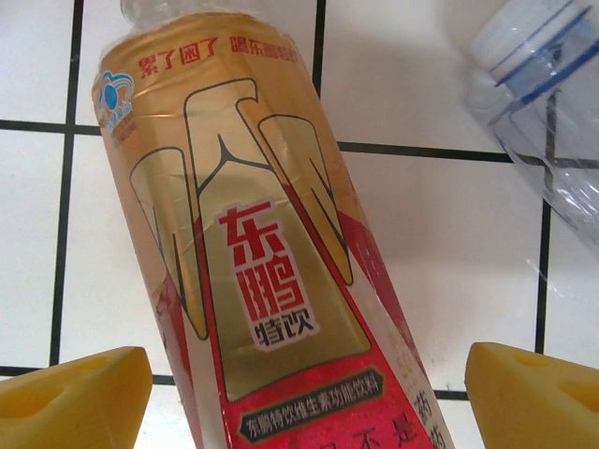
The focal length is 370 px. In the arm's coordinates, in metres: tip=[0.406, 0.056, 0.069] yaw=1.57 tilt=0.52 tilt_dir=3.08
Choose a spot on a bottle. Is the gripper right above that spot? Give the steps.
Bottle: at (275, 303)
Spot straight below the gripper: (307, 364)
Gap right in the picture ~ -0.007 m
Gap up in the picture ~ 0.017 m
Picture right, in the arm's axes = (cos(yaw), sin(yaw)) = (cos(1.57), sin(1.57)) = (0.001, 1.000)
Picture up, in the arm's axes = (-sin(yaw), cos(yaw)) = (-1.000, 0.001)
Move = gap right * picture right + gap up * picture up = -0.007 * (0.001, 1.000) + 0.017 * (-1.000, 0.001) = (-0.017, -0.007) m
New position = tip + move = (0.406, 0.056) + (-0.017, -0.007) = (0.389, 0.049) m
Length of the move = sqrt((-0.017)**2 + (-0.007)**2) = 0.018 m
Lined up (within 0.02 m)? 0.018 < 0.02, so yes
